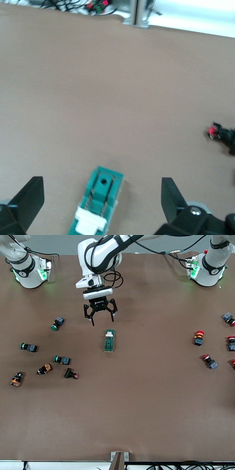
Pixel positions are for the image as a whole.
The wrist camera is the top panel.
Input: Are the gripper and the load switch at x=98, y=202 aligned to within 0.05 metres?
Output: no
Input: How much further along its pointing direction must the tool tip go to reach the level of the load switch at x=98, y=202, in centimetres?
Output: I'd say 9.9 centimetres.
